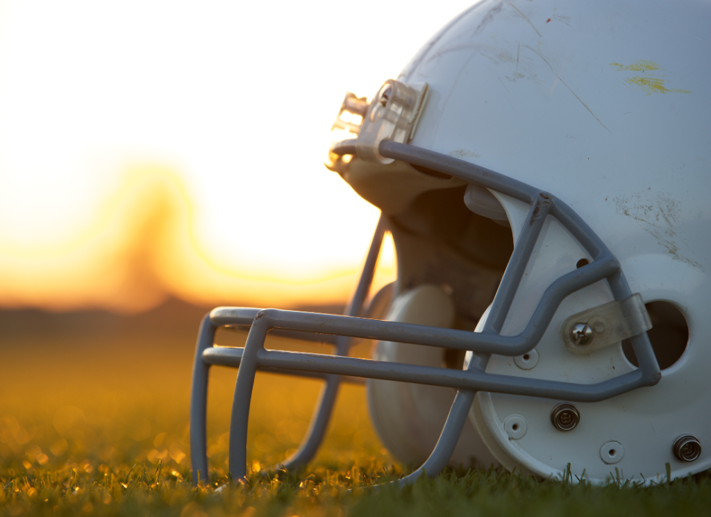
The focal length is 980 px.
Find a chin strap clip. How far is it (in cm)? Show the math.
Position in the image: (605, 325)
Edge pixels: (563, 340), (646, 310)
Apparent size = √((646 − 563)² + (340 − 310)²) = 88 px
Actual size ≈ 4.1 cm
Depth = focal length × actual size / apparent size = 980 × 4.1 / 88 = 45.7 cm
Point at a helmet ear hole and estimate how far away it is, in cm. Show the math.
Position in the image: (663, 334)
Edge pixels: (638, 367), (676, 307)
Apparent size = √((676 − 638)² + (367 − 307)²) = 71 px
Actual size ≈ 3.7 cm
Depth = focal length × actual size / apparent size = 980 × 3.7 / 71 = 51.1 cm
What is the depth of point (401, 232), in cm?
62.1
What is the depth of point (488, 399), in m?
0.460
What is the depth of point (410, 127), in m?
0.505
